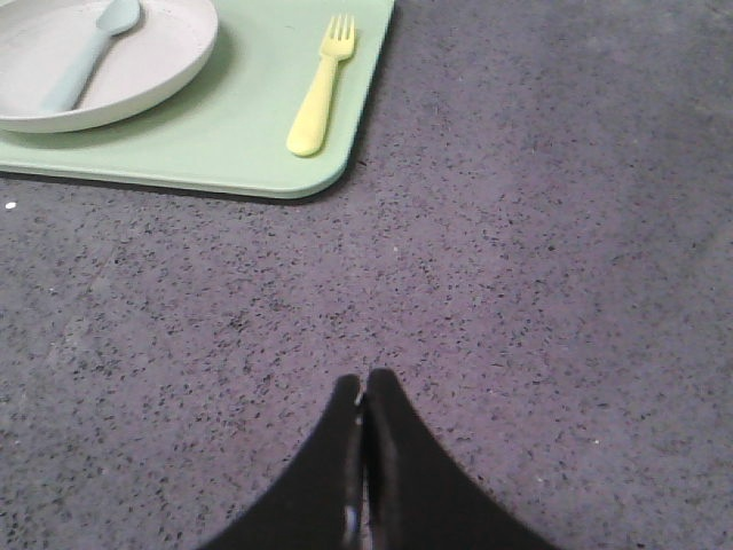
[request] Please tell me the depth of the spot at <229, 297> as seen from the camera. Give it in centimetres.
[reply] 28.7cm
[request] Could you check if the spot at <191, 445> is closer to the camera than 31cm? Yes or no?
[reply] Yes
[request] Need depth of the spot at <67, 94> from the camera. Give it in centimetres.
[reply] 38.4cm
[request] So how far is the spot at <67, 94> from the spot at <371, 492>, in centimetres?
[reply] 38.2cm
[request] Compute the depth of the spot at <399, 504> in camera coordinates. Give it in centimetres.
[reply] 6.9cm
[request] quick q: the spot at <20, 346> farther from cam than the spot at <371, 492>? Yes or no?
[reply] Yes
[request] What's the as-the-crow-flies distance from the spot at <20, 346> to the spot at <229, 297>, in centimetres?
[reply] 10.0cm
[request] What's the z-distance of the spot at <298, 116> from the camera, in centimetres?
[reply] 36.8cm
